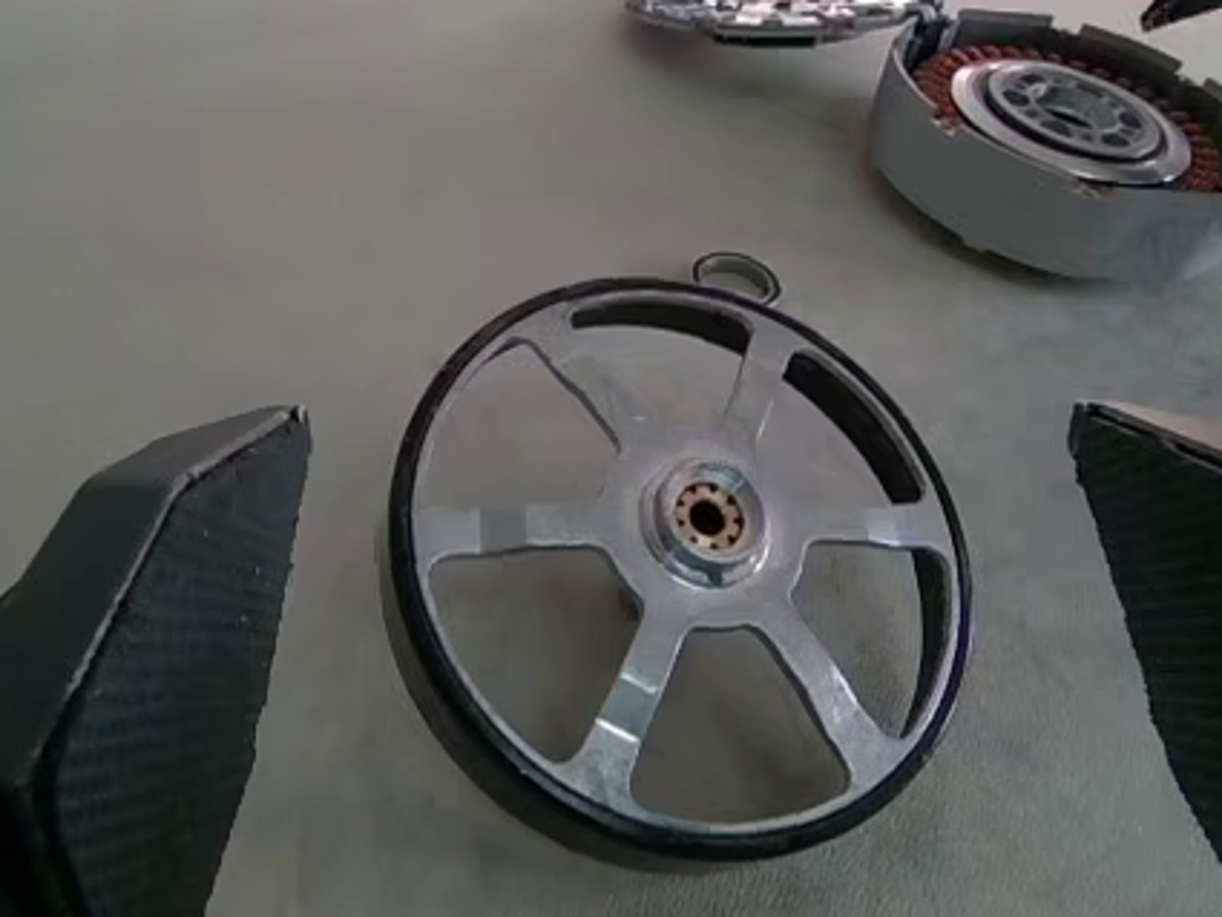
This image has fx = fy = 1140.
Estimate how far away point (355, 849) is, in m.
0.130
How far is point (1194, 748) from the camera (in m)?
0.083
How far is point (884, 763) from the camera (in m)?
0.130
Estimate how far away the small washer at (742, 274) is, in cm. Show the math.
Physical span: about 1.8 cm
Edges: (695, 261), (781, 285)
Span in the image = sqrt((781 - 695)^2 + (285 - 261)^2) = 89 px
Depth = focal length * physical span / span in the image = 1140 * 1.8 / 89 = 23.1 cm
